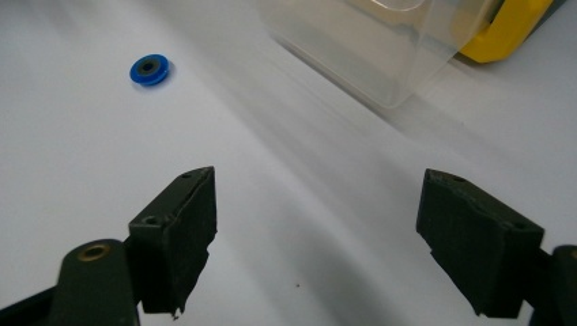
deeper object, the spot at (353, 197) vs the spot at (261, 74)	the spot at (261, 74)
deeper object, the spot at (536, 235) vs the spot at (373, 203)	the spot at (373, 203)
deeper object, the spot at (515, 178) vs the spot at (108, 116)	the spot at (108, 116)
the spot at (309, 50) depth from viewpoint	8.4 inches
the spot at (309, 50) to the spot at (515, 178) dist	5.9 inches
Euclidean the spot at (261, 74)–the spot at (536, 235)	7.1 inches
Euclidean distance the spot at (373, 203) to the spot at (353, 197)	0.4 inches
